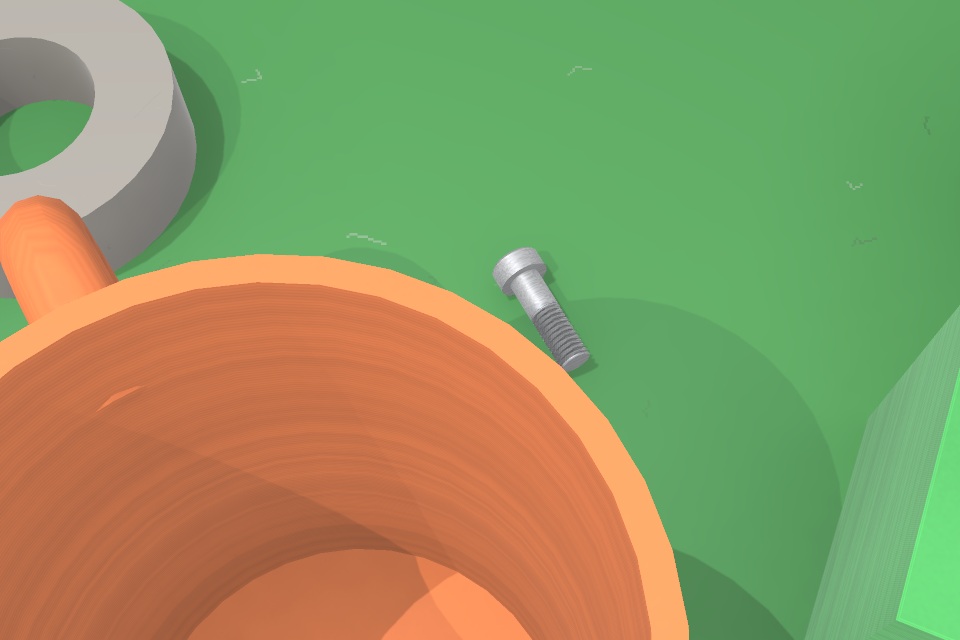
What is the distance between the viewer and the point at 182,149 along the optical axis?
21.5 centimetres

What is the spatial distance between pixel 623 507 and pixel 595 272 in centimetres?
12.1

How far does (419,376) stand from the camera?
116 mm

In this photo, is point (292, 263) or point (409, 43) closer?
point (292, 263)

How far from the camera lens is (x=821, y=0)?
24.3cm

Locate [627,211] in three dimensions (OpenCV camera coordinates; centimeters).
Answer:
(2.9, -2.1, 21.9)

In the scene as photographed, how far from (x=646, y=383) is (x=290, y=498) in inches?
2.87

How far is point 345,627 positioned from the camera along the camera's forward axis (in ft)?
0.585

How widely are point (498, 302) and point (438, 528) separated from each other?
0.057 metres

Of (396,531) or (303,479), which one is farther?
(396,531)

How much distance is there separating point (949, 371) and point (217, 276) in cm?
10.0

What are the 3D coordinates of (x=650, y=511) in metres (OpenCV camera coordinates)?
(0.014, 0.016, 0.094)

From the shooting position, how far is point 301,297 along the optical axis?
0.349 feet

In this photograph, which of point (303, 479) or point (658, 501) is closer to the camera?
point (303, 479)

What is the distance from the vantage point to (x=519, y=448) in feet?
0.378

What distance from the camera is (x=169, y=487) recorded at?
13.8cm

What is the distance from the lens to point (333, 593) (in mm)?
181
